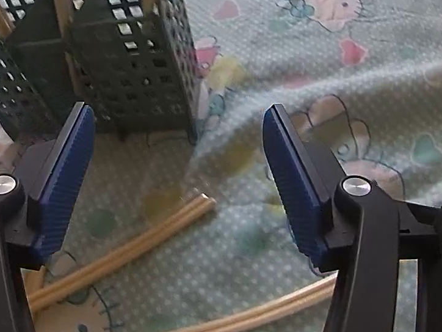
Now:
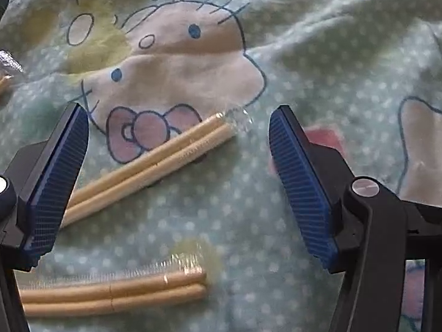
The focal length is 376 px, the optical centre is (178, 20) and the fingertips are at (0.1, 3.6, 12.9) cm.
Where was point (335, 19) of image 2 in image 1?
out of view
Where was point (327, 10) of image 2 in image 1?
out of view
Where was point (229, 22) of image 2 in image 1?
[397, 180]
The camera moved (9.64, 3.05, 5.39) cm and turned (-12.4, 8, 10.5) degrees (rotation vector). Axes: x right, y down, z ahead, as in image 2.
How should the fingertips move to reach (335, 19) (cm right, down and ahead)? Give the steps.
Same point in image 1: out of view, so can't triangulate
Depth ~ 14.7 cm
Right of the camera ~ 6.5 cm
Down from the camera ~ -0.1 cm
Offset = (right, down, depth) - fingertips = (6.5, -0.1, 14.7) - (0.1, 3.6, 12.9) = (6.4, -3.7, 1.8) cm
Between the fingers? no
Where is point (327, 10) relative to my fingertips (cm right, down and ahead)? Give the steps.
Same point in image 1: out of view, so can't triangulate
Depth ~ 15.6 cm
Right of the camera ~ 6.5 cm
Down from the camera ~ -0.4 cm
Offset = (right, down, depth) - fingertips = (6.5, -0.4, 15.6) - (0.1, 3.6, 12.9) = (6.4, -4.0, 2.7) cm
Between the fingers? no
